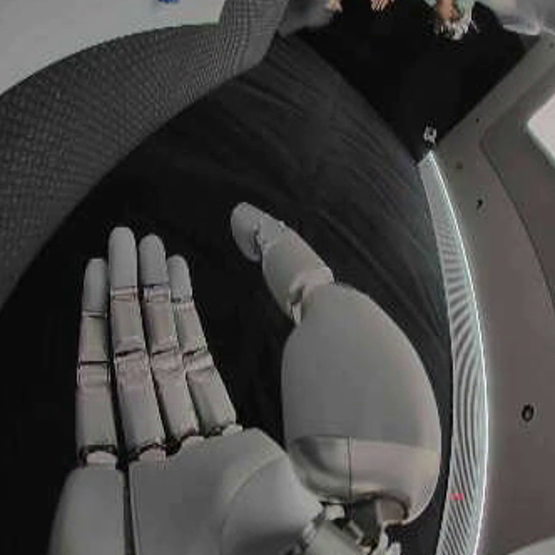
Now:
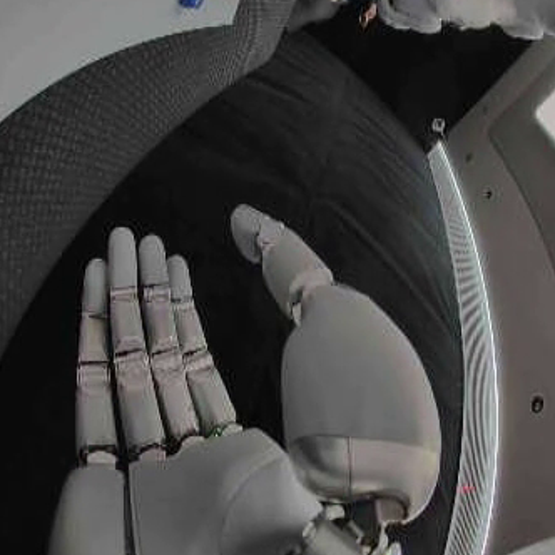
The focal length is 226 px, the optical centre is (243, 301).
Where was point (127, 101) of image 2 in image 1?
[101, 100]
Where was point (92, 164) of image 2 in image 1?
[64, 166]
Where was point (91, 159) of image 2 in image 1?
[62, 161]
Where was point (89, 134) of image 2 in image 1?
[59, 135]
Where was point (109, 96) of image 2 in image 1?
[80, 94]
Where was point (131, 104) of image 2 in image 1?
[105, 103]
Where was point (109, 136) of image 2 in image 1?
[81, 136]
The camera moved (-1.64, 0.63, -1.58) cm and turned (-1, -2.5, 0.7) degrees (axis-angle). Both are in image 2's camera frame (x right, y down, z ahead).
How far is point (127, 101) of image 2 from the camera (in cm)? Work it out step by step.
Same point in image 1: (101, 100)
Lens distortion: too large to triangulate
Depth ≈ 19.1 cm
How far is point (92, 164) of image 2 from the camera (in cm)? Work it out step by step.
Same point in image 1: (64, 166)
Lens distortion: too large to triangulate
Depth ≈ 19.7 cm
